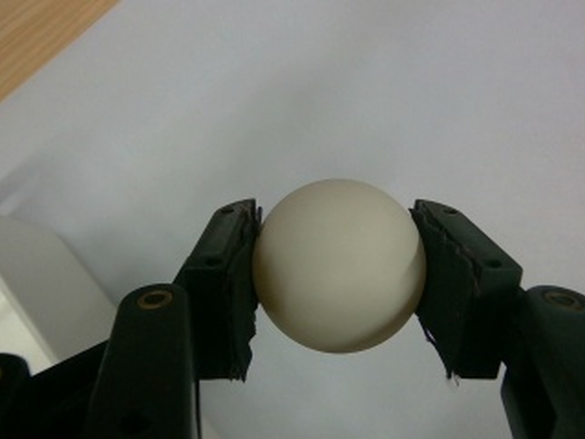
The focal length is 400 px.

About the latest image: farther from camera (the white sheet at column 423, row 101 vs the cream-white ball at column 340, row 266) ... the white sheet
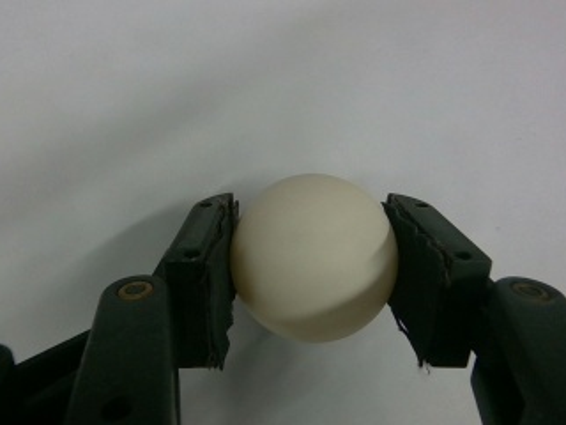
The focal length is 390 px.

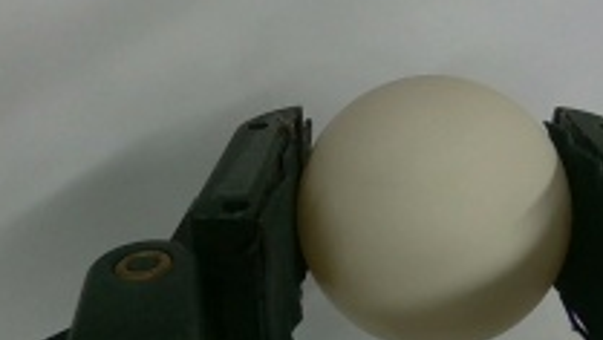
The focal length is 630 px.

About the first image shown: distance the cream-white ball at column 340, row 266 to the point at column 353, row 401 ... 179 mm
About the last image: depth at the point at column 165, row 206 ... 150 mm
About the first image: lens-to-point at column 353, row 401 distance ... 234 mm
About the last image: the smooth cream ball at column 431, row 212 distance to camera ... 77 mm
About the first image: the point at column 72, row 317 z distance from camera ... 189 mm
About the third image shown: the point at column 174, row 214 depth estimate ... 149 mm
